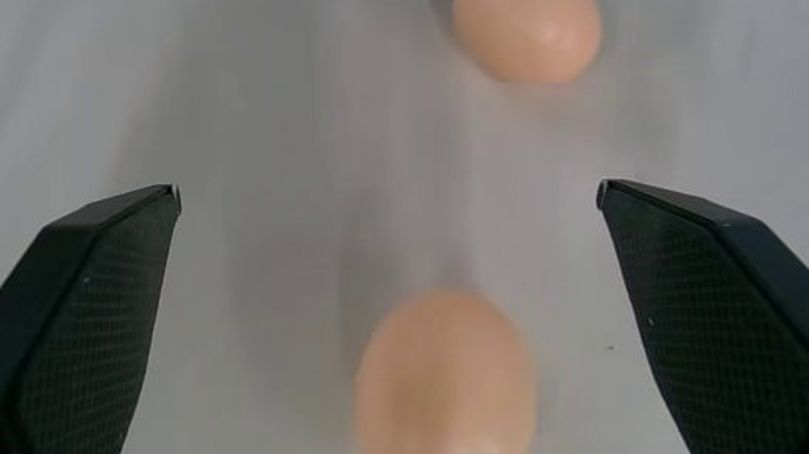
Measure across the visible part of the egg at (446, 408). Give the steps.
Physical size: about 3.9 cm
Edges: (355, 408), (534, 408)
Size in pixels = 534 - 355 = 179 px
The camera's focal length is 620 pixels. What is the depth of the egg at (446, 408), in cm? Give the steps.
Distance = focal length * physical size / size in pixels = 620 * 3.9 / 179 = 13.5 cm
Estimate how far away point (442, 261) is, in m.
0.179
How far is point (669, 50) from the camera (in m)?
0.234
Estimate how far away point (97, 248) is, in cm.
7.1
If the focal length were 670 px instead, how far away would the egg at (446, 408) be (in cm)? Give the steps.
Distance = focal length * physical size / size in pixels = 670 * 3.9 / 179 = 14.6 cm
